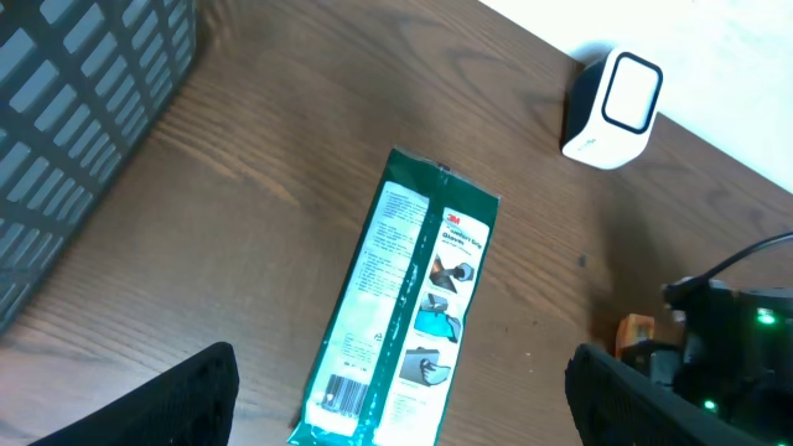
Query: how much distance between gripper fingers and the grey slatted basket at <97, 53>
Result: 22.9 centimeters
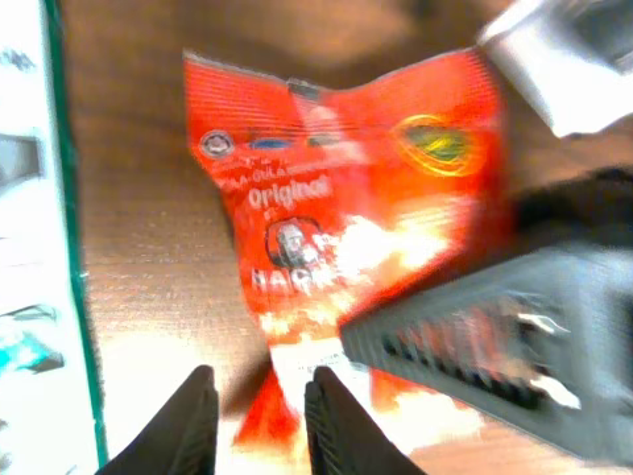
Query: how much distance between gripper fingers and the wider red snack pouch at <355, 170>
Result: 8.5 centimeters
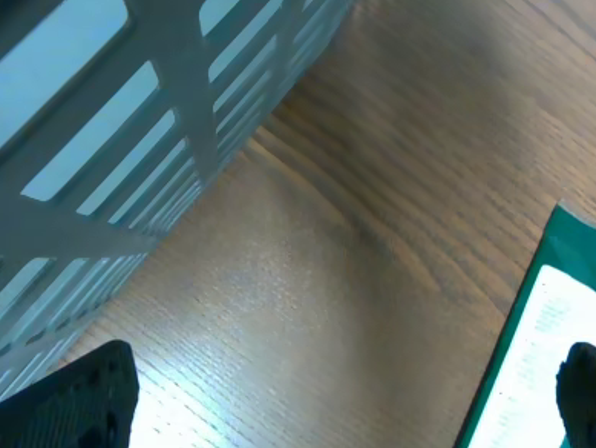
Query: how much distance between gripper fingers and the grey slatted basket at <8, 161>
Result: 6.5 centimeters
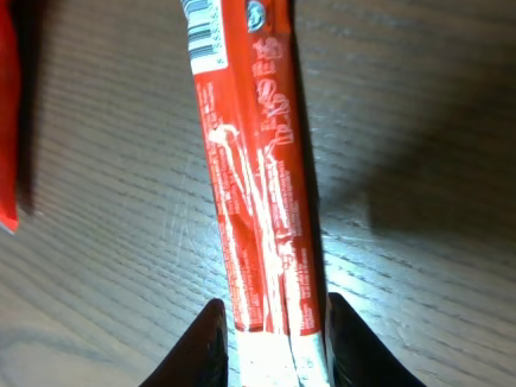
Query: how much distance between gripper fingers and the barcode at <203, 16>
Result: 8.3 centimeters
